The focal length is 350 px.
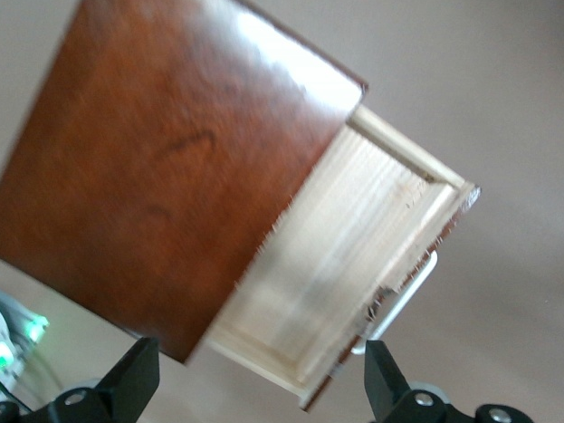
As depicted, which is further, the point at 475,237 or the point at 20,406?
the point at 20,406

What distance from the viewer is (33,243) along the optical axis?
355 mm

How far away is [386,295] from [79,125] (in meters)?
0.362

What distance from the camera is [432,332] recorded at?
58.4 cm

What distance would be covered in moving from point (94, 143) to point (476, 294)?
23.05 inches

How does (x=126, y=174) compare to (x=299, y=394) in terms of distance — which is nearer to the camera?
(x=126, y=174)

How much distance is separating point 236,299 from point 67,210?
0.221 meters

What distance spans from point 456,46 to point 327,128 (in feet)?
1.029

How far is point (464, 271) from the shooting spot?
561 millimetres

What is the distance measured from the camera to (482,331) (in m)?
0.580

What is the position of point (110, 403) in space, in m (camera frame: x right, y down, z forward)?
(-0.056, 0.062, 0.112)

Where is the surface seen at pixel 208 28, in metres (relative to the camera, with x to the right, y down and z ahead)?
(-0.065, -0.162, 0.310)

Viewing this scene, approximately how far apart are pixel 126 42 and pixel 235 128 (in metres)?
0.123

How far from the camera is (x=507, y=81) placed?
1.650 ft

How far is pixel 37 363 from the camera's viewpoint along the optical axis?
624 millimetres

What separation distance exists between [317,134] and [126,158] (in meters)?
0.183

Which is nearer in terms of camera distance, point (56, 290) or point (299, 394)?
point (56, 290)

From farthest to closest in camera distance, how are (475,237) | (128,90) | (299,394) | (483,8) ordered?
(475,237), (483,8), (299,394), (128,90)

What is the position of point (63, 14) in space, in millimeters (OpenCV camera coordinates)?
(-316, -286, 511)

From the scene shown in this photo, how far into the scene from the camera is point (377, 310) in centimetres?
40.3

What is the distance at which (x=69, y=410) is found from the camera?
0.325 ft

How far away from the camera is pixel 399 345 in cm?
59.2

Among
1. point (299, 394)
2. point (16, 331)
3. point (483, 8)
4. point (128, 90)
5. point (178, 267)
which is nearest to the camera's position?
point (128, 90)
